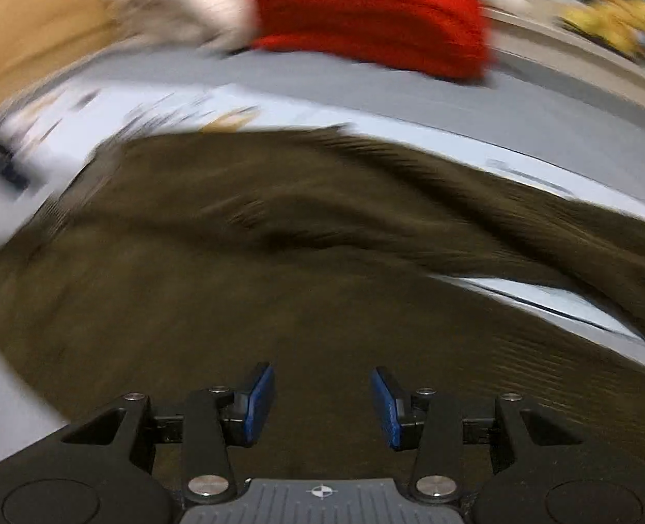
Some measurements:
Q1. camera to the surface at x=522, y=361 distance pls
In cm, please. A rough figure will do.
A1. It's about 28 centimeters away.

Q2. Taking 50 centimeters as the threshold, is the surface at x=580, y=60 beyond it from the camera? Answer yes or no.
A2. Yes

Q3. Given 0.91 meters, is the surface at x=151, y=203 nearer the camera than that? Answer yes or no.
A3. Yes

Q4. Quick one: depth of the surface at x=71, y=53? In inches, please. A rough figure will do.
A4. Around 37 inches.

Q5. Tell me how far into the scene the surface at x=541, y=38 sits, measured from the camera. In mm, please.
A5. 992 millimeters from the camera.

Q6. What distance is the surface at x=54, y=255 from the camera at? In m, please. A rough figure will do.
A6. It's roughly 0.36 meters from the lens.

